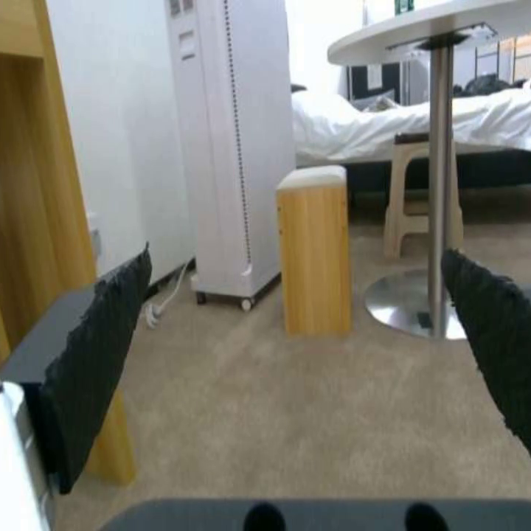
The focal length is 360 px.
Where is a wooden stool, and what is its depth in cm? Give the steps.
Location: (313, 251)
Edges: (280, 253), (349, 249)
Span in the image = √((349 - 280)² + (253 - 249)²) = 69 px
Physical span ≈ 22.7 cm
Depth = focal length × physical span / span in the image = 360 × 22.7 / 69 = 118.4 cm
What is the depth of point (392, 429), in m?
0.803
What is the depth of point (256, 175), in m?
1.430
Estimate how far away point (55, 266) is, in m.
0.699
